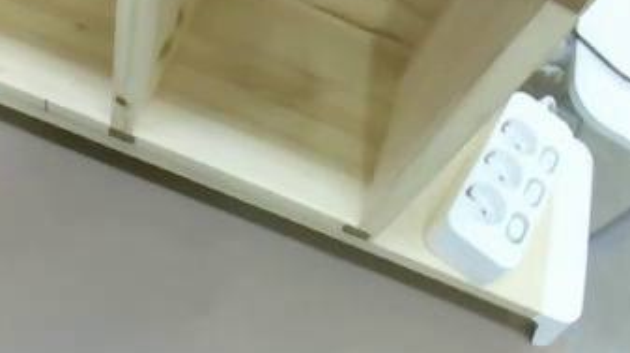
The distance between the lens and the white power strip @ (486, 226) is fifty centimetres.
